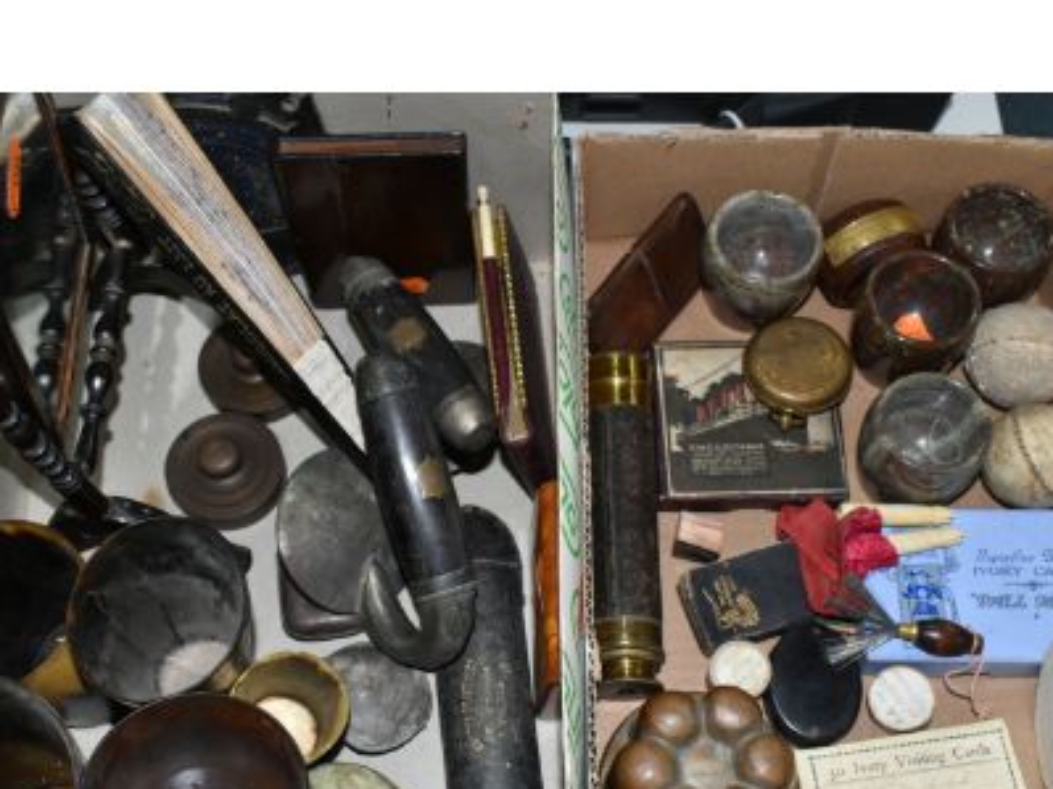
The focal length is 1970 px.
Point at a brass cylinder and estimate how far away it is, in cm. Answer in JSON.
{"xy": [624, 523], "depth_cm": 83.3}
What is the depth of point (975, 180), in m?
0.89
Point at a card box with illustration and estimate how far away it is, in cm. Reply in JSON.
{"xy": [734, 436], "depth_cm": 85.5}
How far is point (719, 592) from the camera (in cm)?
83.7
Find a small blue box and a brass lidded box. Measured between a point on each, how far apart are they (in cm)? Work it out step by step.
Small blue box: at (1004, 587), depth ~ 83.3 cm
Brass lidded box: at (798, 368), depth ~ 85.0 cm
Difference in the image plane ~ 12.6 cm
Depth difference = 85.0 - 83.3 = 1.7 cm
Distance = sqrt(difference in the image plane**2 + depth difference**2) = sqrt(12.6**2 + 1.7**2) = 12.7 cm
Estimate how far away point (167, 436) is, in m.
0.91
